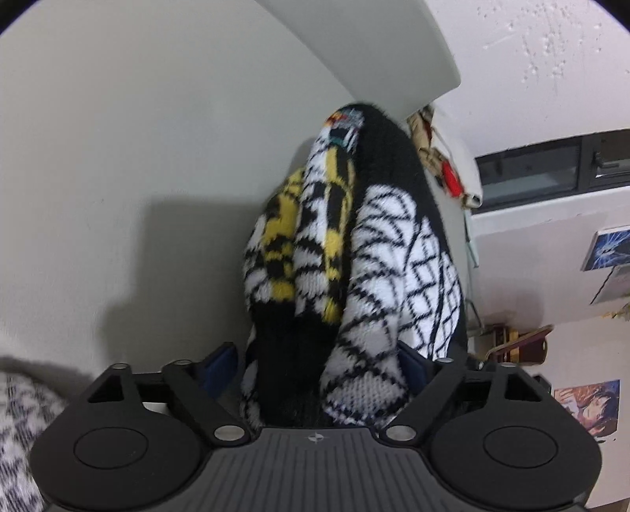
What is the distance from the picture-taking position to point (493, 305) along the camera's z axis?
6.654ft

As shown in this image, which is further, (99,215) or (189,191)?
(189,191)

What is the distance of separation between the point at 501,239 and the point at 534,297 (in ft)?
3.277

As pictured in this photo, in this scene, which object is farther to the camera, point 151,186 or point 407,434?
point 151,186

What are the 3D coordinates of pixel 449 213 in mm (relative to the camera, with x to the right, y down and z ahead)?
(278, -144, 569)

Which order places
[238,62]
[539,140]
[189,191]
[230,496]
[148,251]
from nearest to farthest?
[230,496] < [148,251] < [189,191] < [238,62] < [539,140]

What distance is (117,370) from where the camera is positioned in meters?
0.083

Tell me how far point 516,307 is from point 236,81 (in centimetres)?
248.4

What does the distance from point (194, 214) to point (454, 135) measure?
0.601 metres

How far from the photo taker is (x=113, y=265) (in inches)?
5.42

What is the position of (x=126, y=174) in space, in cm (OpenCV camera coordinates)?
(-12.2, -6.8, 14.7)

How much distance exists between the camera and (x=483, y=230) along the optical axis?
47.90 inches

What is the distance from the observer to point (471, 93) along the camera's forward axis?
1.920ft

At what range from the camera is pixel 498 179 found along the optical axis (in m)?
1.041

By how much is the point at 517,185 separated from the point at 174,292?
1.397m

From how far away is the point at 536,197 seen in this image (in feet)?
3.412

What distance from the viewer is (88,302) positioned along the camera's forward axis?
12.3 centimetres
